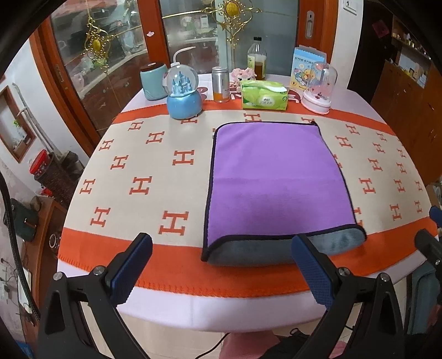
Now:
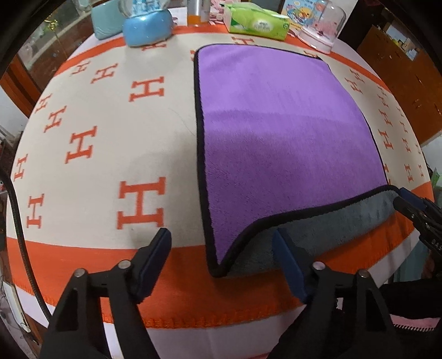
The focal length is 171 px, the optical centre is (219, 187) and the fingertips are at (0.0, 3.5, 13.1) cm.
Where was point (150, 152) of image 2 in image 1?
[182, 197]
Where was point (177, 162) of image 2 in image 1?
[195, 205]
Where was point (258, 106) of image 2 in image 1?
[249, 173]
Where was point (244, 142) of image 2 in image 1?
[232, 197]
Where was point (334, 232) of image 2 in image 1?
[280, 252]
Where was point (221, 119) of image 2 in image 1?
[222, 183]
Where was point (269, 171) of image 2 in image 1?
[244, 213]
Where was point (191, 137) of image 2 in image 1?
[205, 192]
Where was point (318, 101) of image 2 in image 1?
[298, 165]
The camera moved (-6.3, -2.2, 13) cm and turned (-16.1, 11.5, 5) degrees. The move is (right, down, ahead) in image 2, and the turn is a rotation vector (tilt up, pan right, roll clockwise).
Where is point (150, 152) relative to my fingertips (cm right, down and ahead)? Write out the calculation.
In image 1: (182, 197)
Lens distortion: small
With the camera's turn undone = (182, 197) rotated by (16.1, -11.5, -5) degrees = (141, 152)
Parallax in x = 141 - 150 = -9 px, too small to triangulate
Depth by eye ≈ 15.5 cm
Right of the camera ≈ -6.8 cm
Down from the camera ≈ -3.5 cm
From the fingertips = (right, down, depth) - fingertips = (-6.8, -3.5, 15.5) - (0.0, 3.5, 13.1) = (-6.8, -7.0, 2.4) cm
Between the fingers? no
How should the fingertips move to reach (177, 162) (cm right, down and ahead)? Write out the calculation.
In image 1: (195, 205)
Lens distortion: small
With the camera's turn undone = (195, 205) rotated by (16.1, -11.5, -5) degrees = (158, 160)
Parallax in x = 158 - 177 = -19 px
Pixels from centre = 158 - 219 = -61 px
Depth = (focal length × move right - pixels from centre × move ahead) / parallax = (171 × (-6.3) - (-61) × 13) / (-19) = (-1077.3 - (-793)) / (-19) = -284.3 / (-19) = 15.0 cm
Right of the camera ≈ -3.9 cm
Down from the camera ≈ -2.2 cm
From the fingertips = (right, down, depth) - fingertips = (-3.9, -2.2, 15.0) - (0.0, 3.5, 13.1) = (-3.9, -5.7, 1.9) cm
Between the fingers? no
